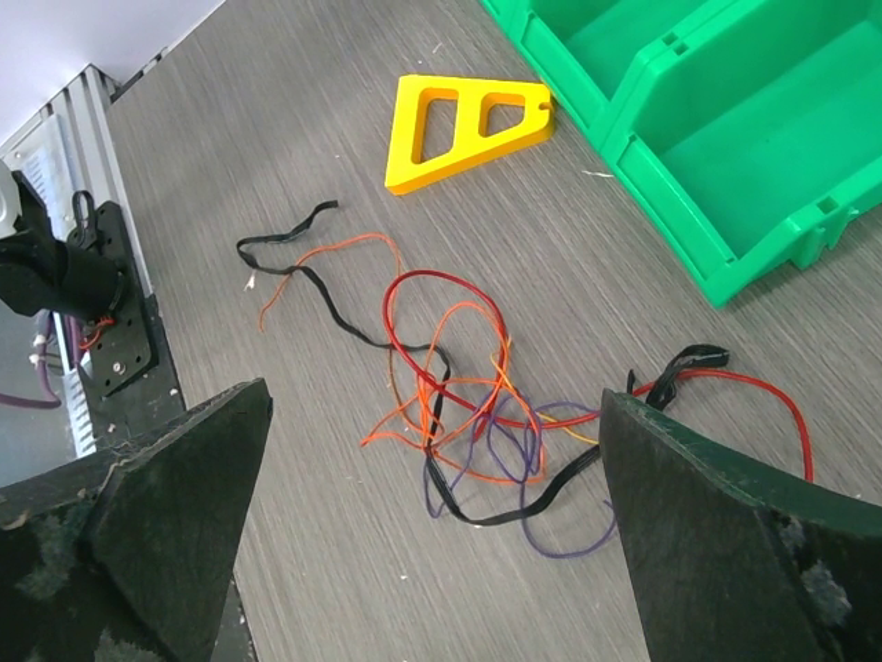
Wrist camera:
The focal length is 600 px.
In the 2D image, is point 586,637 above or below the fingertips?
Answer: In the 2D image, point 586,637 is below the fingertips.
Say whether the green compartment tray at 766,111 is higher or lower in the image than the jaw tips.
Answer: The green compartment tray at 766,111 is higher in the image.
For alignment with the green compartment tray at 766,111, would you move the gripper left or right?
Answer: Relative to my fingers, the green compartment tray at 766,111 is on my right.
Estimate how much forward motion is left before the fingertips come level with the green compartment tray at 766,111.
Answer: The approach-axis offset between the TCP and the green compartment tray at 766,111 is 25 centimetres.
